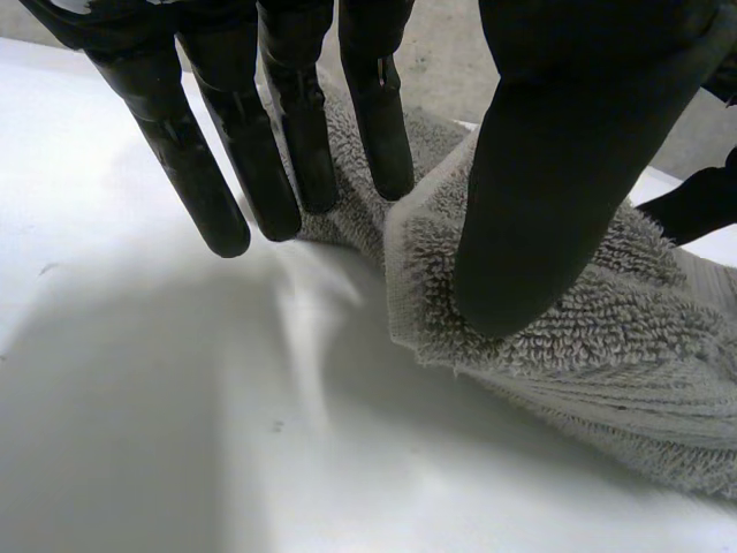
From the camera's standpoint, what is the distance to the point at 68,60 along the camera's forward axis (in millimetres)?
481

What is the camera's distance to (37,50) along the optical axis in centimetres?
50.3

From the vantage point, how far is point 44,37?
533 millimetres

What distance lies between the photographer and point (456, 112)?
2.428 ft

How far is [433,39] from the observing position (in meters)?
0.668
